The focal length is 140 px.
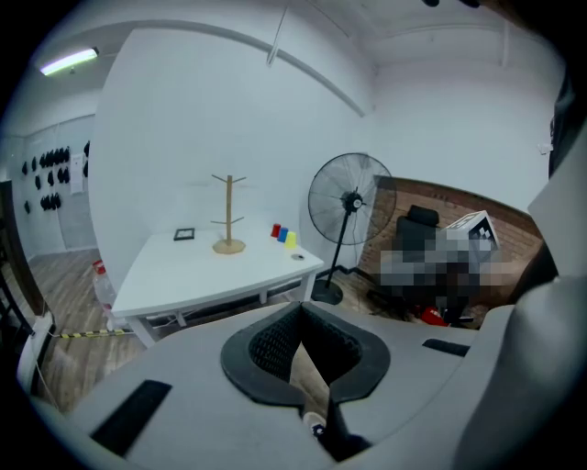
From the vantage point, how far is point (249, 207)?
3.141 feet

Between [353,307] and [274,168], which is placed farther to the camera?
[353,307]

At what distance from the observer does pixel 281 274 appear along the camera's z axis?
0.521 metres

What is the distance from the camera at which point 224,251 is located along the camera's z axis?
0.601m

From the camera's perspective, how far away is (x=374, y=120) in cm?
133.7

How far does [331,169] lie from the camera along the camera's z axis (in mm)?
1024

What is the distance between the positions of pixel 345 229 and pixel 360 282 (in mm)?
1033

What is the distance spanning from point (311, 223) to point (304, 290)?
0.798 m

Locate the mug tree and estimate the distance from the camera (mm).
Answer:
(228, 216), 608 mm

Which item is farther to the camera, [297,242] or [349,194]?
[297,242]

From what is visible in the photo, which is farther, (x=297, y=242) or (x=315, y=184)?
(x=297, y=242)

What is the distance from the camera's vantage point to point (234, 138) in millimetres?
730

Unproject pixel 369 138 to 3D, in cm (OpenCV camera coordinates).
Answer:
(94.8, -128.5, 148.0)

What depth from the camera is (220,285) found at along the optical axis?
409 mm

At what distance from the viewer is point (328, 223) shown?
1.222 meters

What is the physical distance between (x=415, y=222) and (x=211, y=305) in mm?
1761

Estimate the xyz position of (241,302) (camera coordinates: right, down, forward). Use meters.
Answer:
(-0.515, 0.624, 1.173)

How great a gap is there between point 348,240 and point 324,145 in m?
0.971
